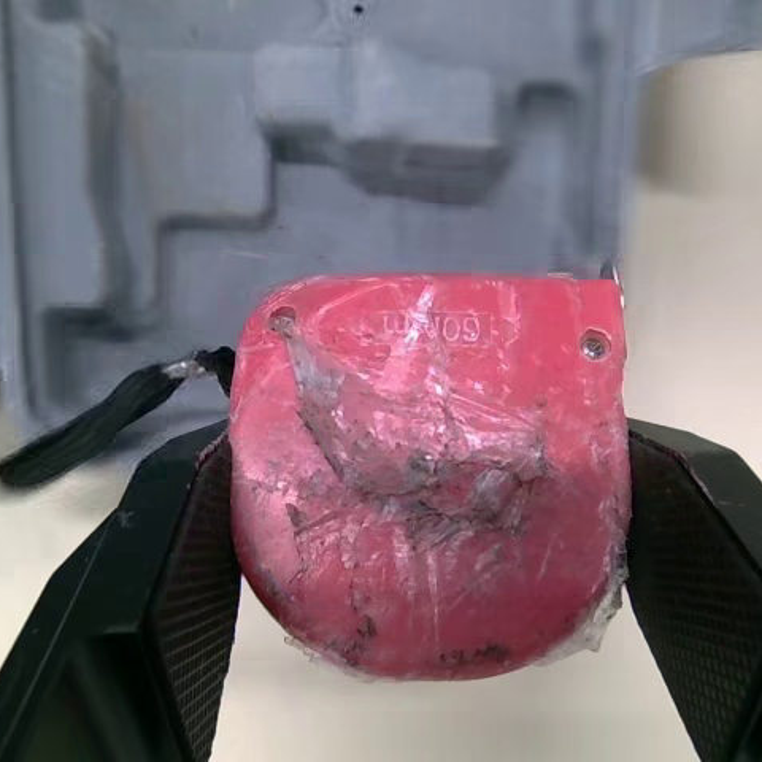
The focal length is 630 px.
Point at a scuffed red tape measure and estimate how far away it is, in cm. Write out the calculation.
Pixel: (431, 491)
Endpoints: (430, 277), (430, 678)
Size in the image = 678 - 277 = 401 px
Physical size ~ 5.3 cm
Depth = focal length * physical size / size in the image = 630 * 5.3 / 401 = 8.3 cm
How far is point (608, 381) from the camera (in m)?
0.084
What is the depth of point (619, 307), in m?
0.087
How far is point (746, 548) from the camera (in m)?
0.063
